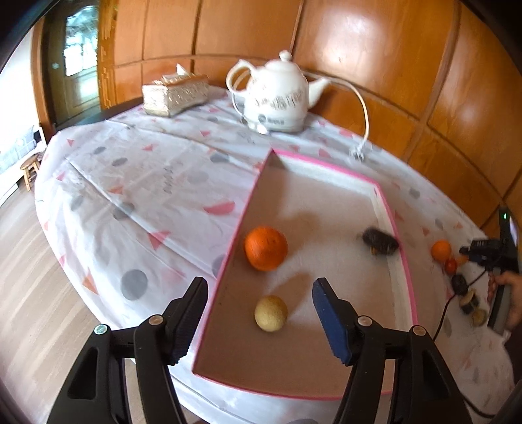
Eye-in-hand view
- If someone viewed this photo upside down, would the orange at (x=265, y=245) look lower than the small yellowish-tan round fruit at (x=270, y=314) to them?
= yes
- Printing this photo line by line beginning at the top, would the orange at (x=265, y=245) start printing later than the small yellowish-tan round fruit at (x=270, y=314)?
= no
